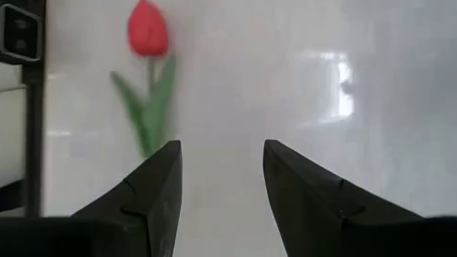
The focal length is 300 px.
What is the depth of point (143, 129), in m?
0.26
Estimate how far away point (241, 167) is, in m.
0.26
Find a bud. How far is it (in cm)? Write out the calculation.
Location: (148, 28)
Edges: (127, 27), (167, 27)
Size in pixels = 167 − 127 = 40 px
Actual size ≈ 3.3 cm
Depth = focal length × actual size / size in pixels = 300 × 3.3 / 40 = 24.8 cm
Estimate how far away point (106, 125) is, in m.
0.28
